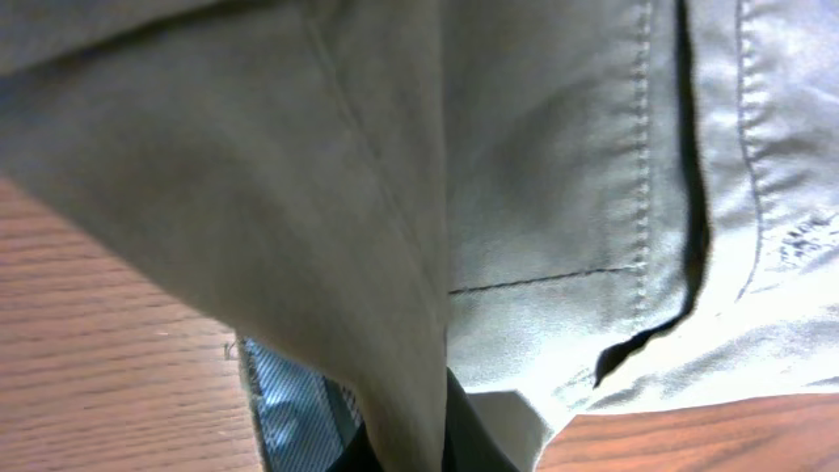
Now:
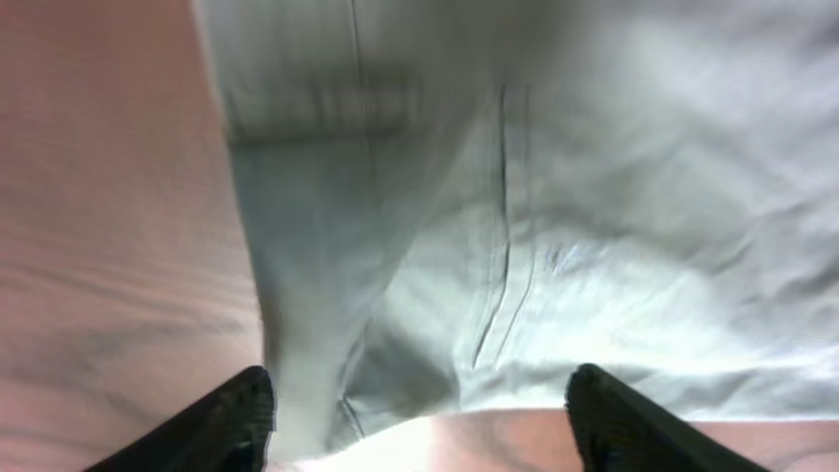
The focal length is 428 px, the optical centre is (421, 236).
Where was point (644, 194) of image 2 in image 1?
[503, 274]
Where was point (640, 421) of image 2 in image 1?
on the gripper
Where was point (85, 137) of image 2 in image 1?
out of view
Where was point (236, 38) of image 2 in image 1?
out of view
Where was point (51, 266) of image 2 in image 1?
out of view
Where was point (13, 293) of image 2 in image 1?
out of view
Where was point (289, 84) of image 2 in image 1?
out of view
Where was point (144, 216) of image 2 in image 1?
out of view
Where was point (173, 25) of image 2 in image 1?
out of view
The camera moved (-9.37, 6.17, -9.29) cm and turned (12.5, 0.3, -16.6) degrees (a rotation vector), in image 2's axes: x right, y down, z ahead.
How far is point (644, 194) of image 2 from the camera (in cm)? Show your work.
Match in image 1: (503, 274)
Lens distortion: small
Without the rotation = (503, 274) rotated by (-12.5, -0.3, 16.6) degrees = (476, 393)
Shift in y = 393 - 194 = 199 px
Pixels from centre = 393 - 236 = 157 px
Depth = (focal length * move down - pixels from centre * move ahead) / shift = (428 * 6.17 - 157 * (-9.29)) / 199 = (2640.76 - (-1458.53)) / 199 = 4099.29 / 199 = 20.6 cm
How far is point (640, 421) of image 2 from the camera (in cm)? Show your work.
Match in image 1: it moves with the camera, so can't triangulate
Depth: about 7.1 cm
